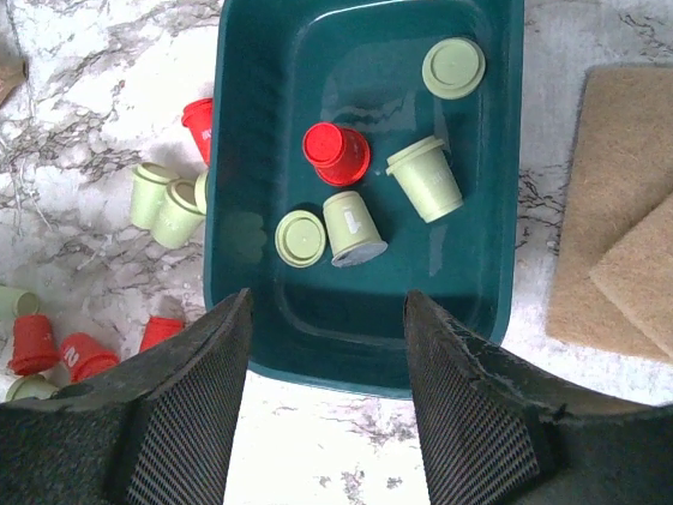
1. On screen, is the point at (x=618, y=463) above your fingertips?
no
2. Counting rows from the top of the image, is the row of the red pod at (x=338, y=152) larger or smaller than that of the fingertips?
smaller
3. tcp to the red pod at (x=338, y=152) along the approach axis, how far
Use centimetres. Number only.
12.7
